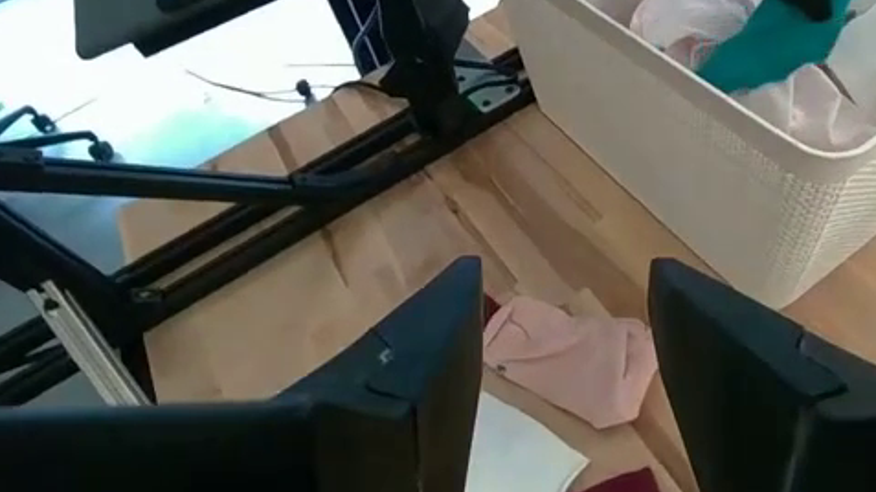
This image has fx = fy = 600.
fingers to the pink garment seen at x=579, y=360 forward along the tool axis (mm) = 289
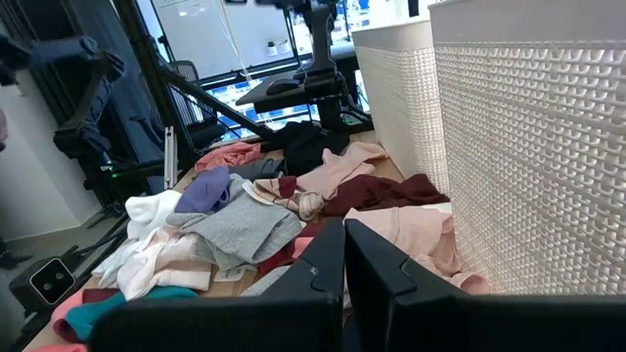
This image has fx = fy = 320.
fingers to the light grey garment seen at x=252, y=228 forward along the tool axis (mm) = 222
